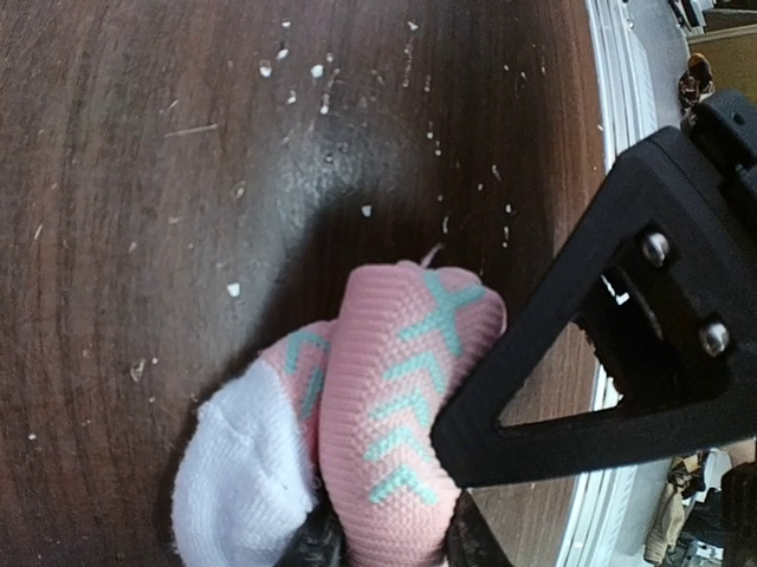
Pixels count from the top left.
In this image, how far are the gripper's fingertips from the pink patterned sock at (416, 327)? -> about 48 millimeters
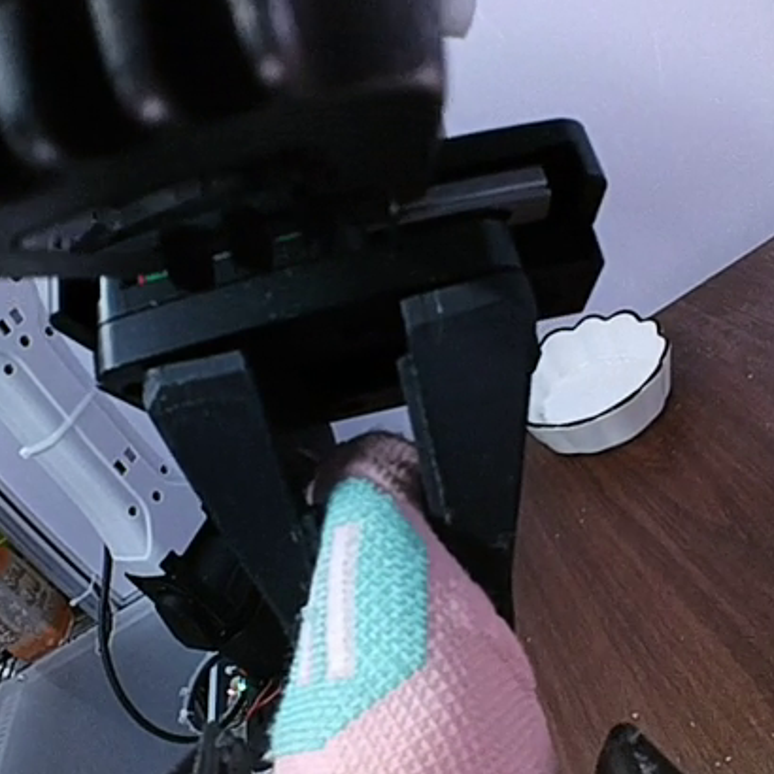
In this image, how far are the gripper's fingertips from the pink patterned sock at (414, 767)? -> about 31 millimeters
